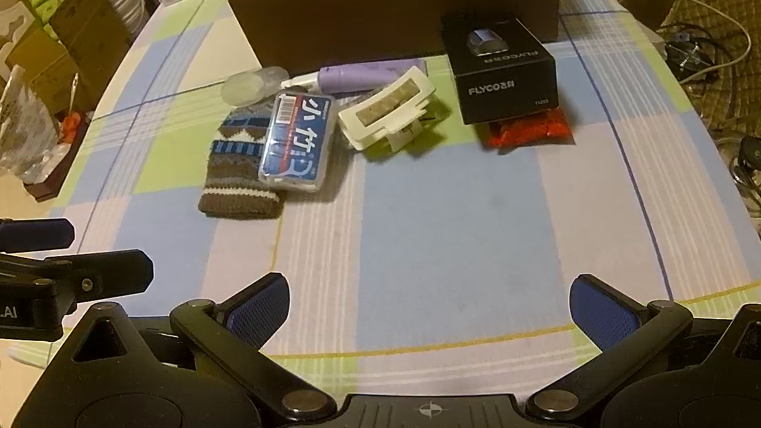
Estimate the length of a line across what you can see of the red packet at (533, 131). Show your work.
Physical span ≈ 7.2 cm
Opposite edges: (486, 142), (568, 123)
Apparent span = √((568 − 486)² + (142 − 123)²) = 84 px
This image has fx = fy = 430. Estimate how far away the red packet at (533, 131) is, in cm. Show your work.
Distance = focal length × physical span ÷ apparent span = 430 × 7.2 ÷ 84 = 36.9 cm
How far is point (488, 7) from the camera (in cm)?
40.7
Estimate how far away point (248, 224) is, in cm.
36.0
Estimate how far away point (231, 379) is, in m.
0.063
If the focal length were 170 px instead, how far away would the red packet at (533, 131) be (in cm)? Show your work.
Distance = focal length × physical span ÷ apparent span = 170 × 7.2 ÷ 84 = 14.6 cm
